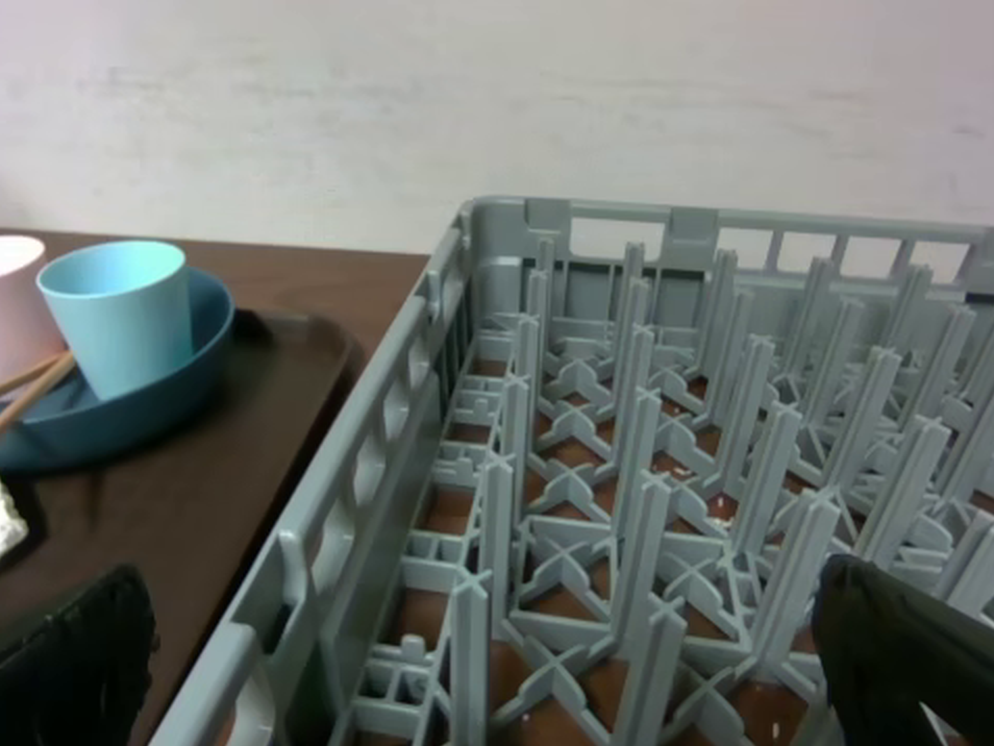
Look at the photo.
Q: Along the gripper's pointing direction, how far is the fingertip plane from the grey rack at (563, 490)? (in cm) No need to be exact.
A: It's 21cm.
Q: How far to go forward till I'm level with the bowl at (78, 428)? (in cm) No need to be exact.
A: Close to 22cm.
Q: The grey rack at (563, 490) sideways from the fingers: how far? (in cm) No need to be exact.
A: Close to 5cm to the right.
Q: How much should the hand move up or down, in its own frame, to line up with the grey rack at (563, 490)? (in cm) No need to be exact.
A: It's 12cm down in the gripper's frame.
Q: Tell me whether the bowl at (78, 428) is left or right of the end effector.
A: Easy: left.
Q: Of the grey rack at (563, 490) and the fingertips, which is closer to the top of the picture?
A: The grey rack at (563, 490) is closer to the top edge than the fingertips.
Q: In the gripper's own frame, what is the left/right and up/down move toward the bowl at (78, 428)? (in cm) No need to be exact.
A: You'd move 20cm to the left and 9cm down.
